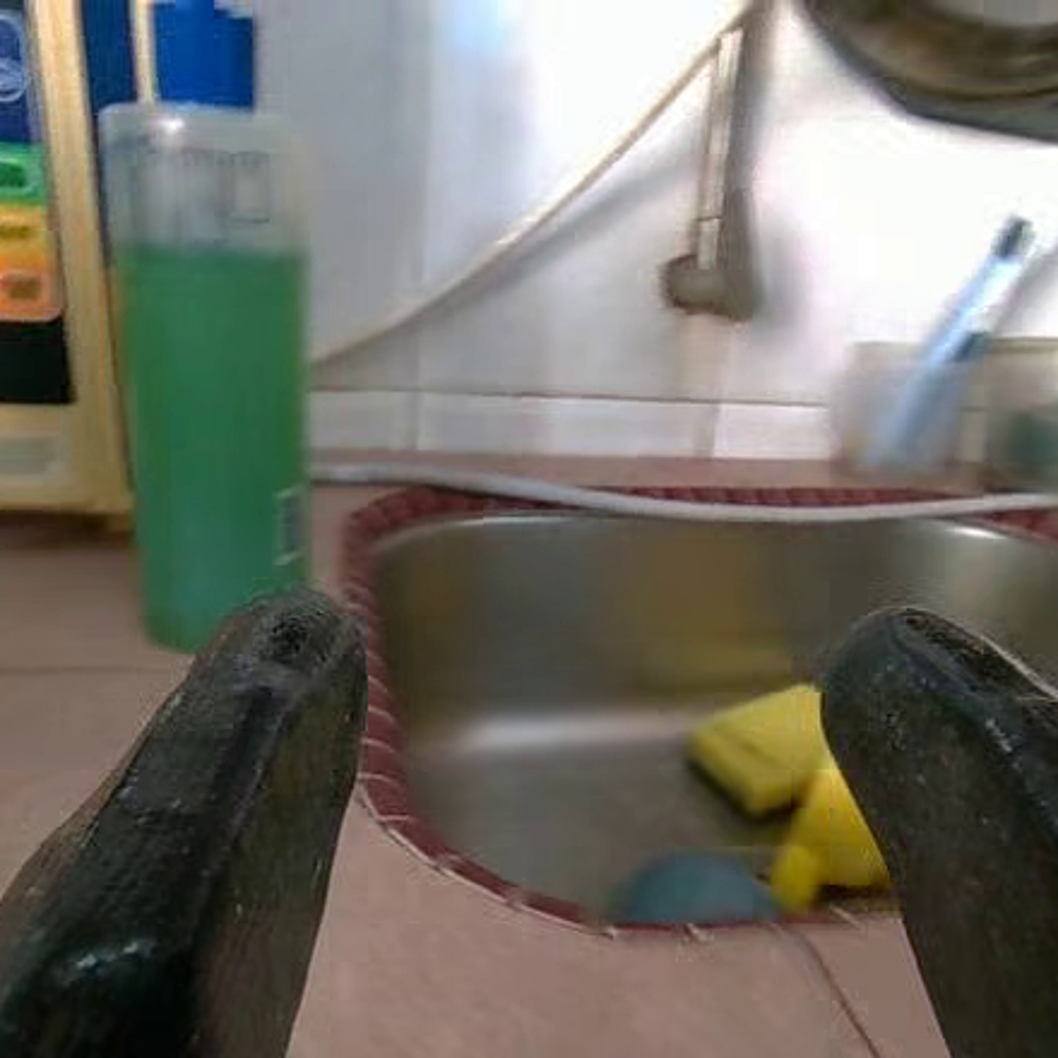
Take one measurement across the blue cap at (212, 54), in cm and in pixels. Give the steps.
Real size ≈ 2.8 cm
Edge pixels: (155, 54), (253, 54)
Size in pixels = 253 - 155 = 98 px
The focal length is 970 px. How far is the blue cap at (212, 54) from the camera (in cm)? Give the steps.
Depth = focal length · real size / size in pixels = 970 · 2.8 / 98 = 27.7 cm
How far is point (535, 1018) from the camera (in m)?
0.201
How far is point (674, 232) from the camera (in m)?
0.571
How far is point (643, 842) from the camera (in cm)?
51.6
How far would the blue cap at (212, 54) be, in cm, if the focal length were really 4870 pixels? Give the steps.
Depth = focal length · real size / size in pixels = 4870 · 2.8 / 98 = 139.1 cm
